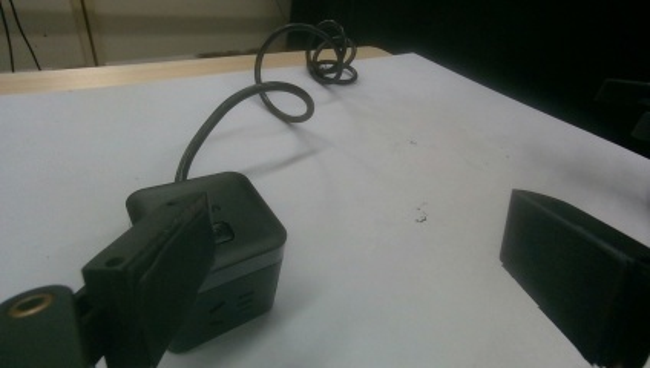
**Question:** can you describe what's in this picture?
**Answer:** a dark, boxy power-strip-like cube with a cord sits on a white surface, and its cord loops away toward the back. two dark gripper fingers come in from the left and right sides, with the left one partly in front of the cube. the background has a pale wall on the left and a very dark area on the right.

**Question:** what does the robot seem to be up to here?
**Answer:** it looks like the open gripper is near the dark cube with the cord, maybe to pick it up, though the photo alone doesn't make that certain.

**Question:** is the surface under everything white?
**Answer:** yes, it's a white or off-white surface.

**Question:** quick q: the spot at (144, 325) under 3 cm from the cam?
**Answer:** no

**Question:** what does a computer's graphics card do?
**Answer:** it handles drawing images and video so they can be shown on a screen.

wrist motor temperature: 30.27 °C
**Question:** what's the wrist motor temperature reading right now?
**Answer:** 30.27 °c

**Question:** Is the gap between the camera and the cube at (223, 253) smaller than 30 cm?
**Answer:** yes

